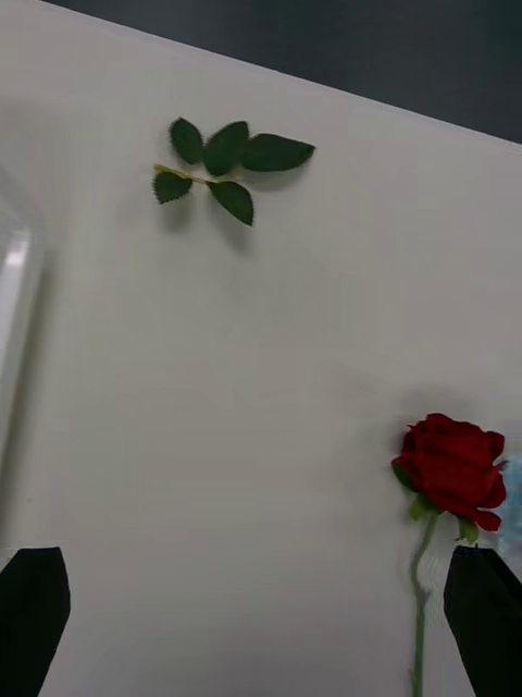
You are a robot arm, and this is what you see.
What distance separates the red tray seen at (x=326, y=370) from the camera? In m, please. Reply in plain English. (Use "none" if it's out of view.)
none

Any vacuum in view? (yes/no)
no

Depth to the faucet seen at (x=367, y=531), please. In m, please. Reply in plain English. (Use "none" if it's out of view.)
none

